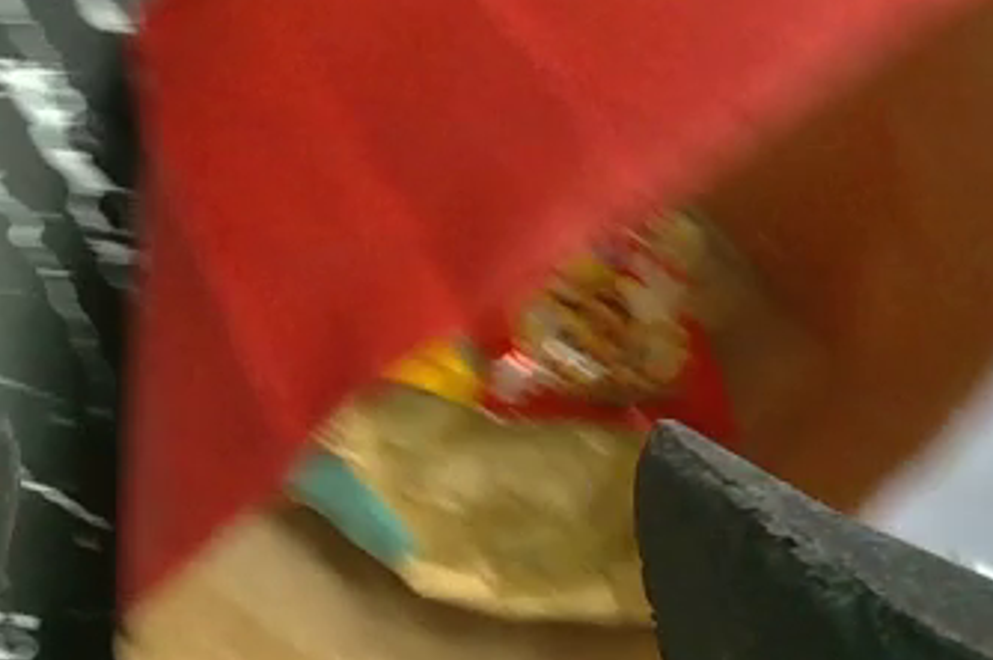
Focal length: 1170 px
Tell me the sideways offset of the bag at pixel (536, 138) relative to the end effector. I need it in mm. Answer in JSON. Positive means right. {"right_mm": 54}
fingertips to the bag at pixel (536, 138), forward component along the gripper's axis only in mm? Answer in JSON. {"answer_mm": 145}
